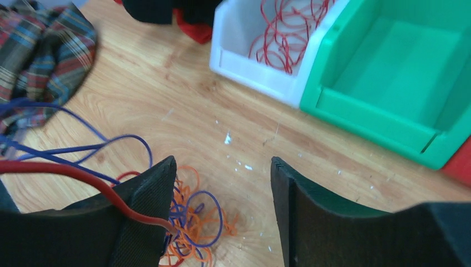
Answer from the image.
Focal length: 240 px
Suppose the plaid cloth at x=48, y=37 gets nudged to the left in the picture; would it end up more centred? No.
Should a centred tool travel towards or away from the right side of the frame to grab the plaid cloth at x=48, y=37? Away from.
